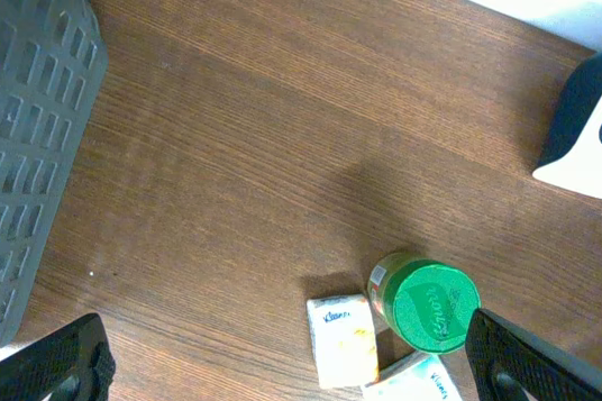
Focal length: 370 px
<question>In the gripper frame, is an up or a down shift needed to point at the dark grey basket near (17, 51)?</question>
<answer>In the gripper frame, the vertical direction toward the dark grey basket near (17, 51) is up.</answer>
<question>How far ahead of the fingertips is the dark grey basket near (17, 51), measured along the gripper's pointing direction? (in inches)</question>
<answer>Depth-wise, along the approach, the dark grey basket near (17, 51) lies in front of the fingers by 6.5 in.</answer>
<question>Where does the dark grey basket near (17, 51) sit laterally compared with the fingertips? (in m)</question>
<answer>The sideways correction needed to align the end effector with the dark grey basket near (17, 51) is 0.163 m to the left.</answer>
